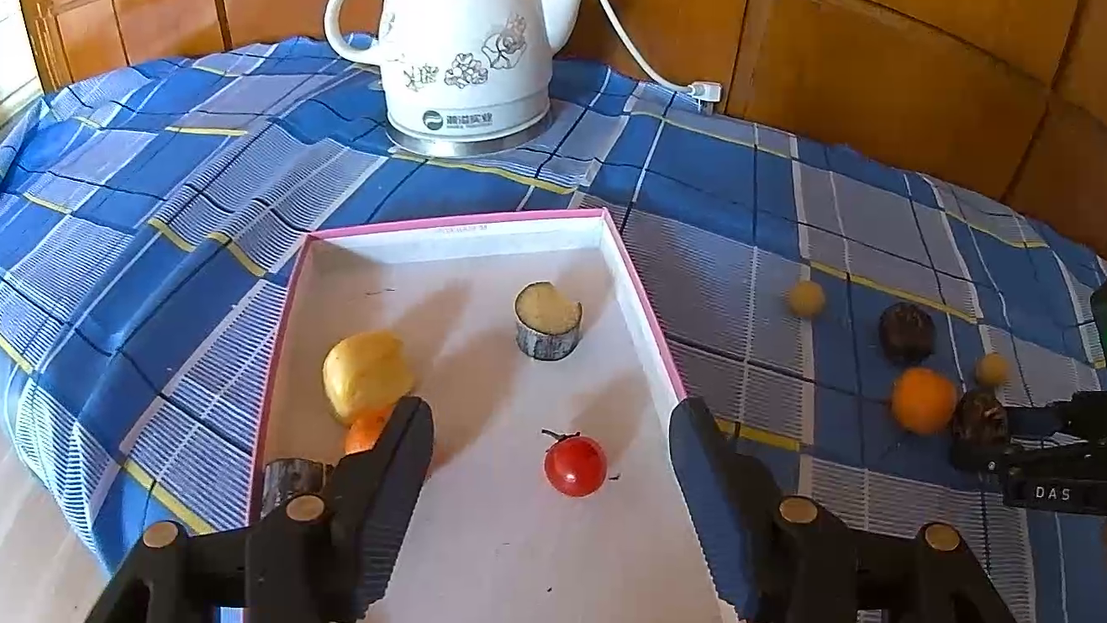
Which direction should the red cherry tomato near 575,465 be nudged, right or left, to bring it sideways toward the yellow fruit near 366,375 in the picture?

left

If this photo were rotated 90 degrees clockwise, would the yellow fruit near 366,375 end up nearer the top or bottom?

top

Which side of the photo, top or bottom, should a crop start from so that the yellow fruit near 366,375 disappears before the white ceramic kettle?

bottom

